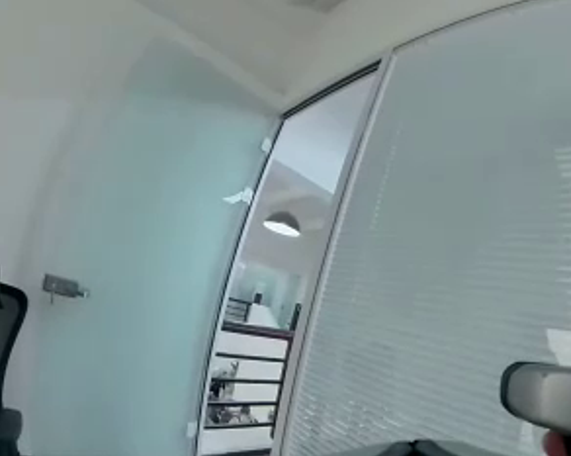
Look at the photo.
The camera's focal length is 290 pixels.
The point at (392, 120) lies at roughly 1.063 m from the camera.
The point at (566, 47) lies at roughly 0.573 m from the camera.
The point at (221, 286) lies at roughly 1.845 m from the camera.
The point at (474, 173) lies at roughly 0.672 m from the camera.
The point at (235, 108) lies at roughly 1.942 m from the camera.
The point at (192, 421) lies at roughly 1.642 m from the camera.
The z-distance from the camera to the point at (345, 294) is 0.885 m.
